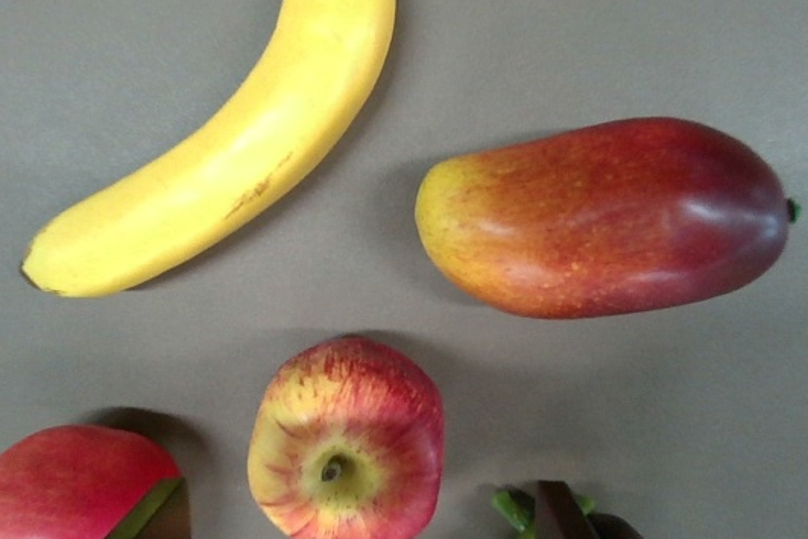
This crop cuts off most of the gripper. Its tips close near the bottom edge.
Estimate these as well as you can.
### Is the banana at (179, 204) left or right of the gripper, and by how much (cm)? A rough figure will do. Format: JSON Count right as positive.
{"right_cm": -7}

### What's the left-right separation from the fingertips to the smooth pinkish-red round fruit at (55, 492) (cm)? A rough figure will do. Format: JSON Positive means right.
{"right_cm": -11}

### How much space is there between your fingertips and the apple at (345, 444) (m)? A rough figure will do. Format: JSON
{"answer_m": 0.03}

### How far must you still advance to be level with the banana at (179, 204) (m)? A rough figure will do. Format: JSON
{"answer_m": 0.05}

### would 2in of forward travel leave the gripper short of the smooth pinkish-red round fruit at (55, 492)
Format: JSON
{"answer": false}

